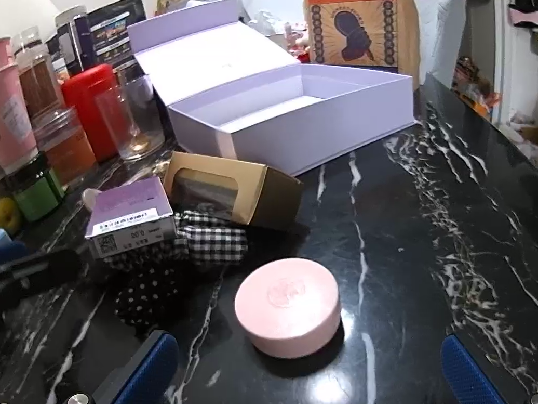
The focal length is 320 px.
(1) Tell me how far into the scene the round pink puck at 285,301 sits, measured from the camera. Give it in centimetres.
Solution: 14.4
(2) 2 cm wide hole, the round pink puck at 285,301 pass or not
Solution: No.
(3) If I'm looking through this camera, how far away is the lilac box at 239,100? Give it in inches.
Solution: 16.8
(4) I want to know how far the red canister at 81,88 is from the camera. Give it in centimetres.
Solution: 35.1
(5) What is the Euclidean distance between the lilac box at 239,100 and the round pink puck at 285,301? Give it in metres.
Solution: 0.374
